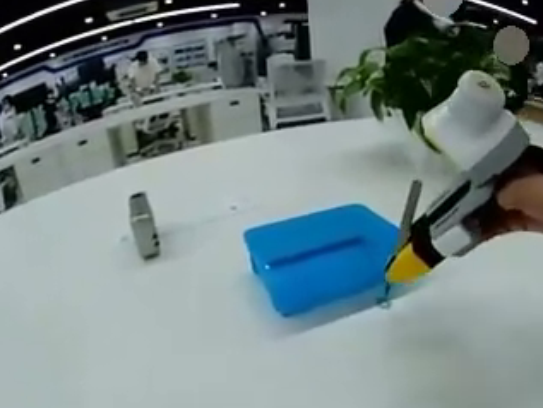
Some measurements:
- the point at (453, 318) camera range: 0.3 metres
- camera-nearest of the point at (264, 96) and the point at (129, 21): the point at (264, 96)
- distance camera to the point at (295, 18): 5.6 metres
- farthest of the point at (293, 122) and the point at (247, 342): the point at (293, 122)
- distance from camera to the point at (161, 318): 0.4 metres
